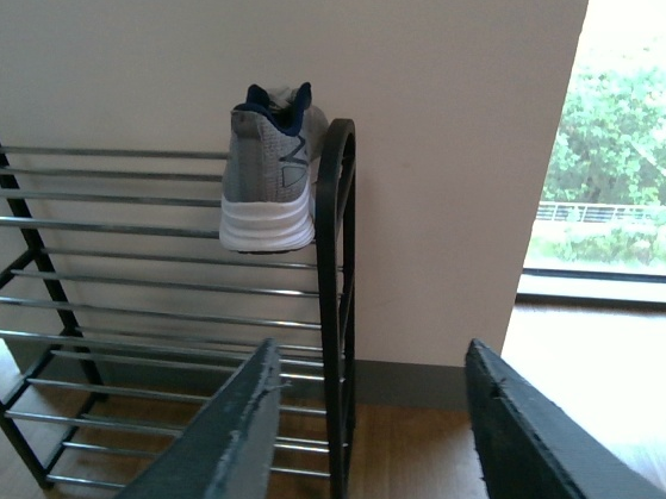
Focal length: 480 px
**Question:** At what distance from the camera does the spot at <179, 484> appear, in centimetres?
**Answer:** 6.1 centimetres

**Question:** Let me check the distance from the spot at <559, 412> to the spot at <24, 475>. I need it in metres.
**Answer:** 0.955 metres

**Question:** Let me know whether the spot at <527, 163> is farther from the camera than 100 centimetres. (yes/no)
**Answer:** no

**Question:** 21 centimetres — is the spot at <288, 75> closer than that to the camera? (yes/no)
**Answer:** no

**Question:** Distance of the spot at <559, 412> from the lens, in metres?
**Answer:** 0.075 metres

